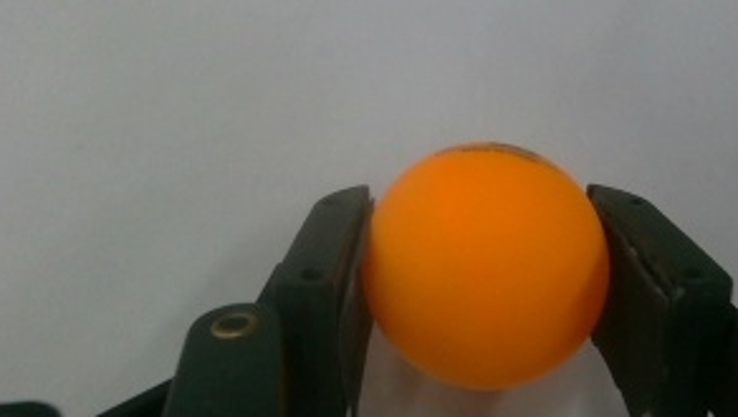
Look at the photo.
Input: How far back from the lens is the surface at column 344, row 314? Answer in metres.
Output: 0.070
Input: Hey, which is nearer the camera, the ball at column 483, row 266 or the surface at column 59, row 6?
Output: ball at column 483, row 266
Input: I want to know how far the surface at column 59, row 6 is from the ball at column 483, row 266. Answer in metres.
Output: 0.151
Input: What's the depth of the surface at column 499, row 322 in this frame? Answer in metres.
Output: 0.067
Input: What's the depth of the surface at column 168, row 104 in this frame? Answer in metres.
Output: 0.144
Input: How far away does the surface at column 413, row 291 sit from the point where this was shot? Answer in metres.
Output: 0.071
Input: How far from the camera would you say the surface at column 216, row 281 is? Answer in metres.
Output: 0.120
Input: Compute the depth of the surface at column 92, row 360 in camera coordinates. Answer in metres.
Output: 0.112
